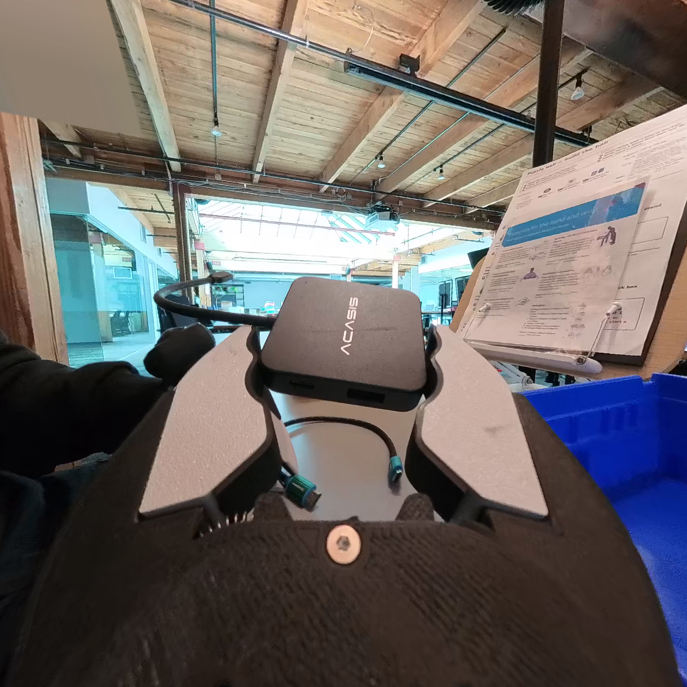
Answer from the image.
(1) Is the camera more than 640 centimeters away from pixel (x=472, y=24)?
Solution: No
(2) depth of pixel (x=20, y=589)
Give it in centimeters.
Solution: Roughly 22.9 centimeters from the viewpoint.
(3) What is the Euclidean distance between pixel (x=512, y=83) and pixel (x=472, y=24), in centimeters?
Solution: 95.8 centimeters
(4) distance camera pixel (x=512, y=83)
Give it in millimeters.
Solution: Somewhere near 3229 millimeters.
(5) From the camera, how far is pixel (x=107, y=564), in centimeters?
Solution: The depth is 5.1 centimeters.
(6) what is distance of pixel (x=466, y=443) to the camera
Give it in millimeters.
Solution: The camera is 72 millimeters from pixel (x=466, y=443).
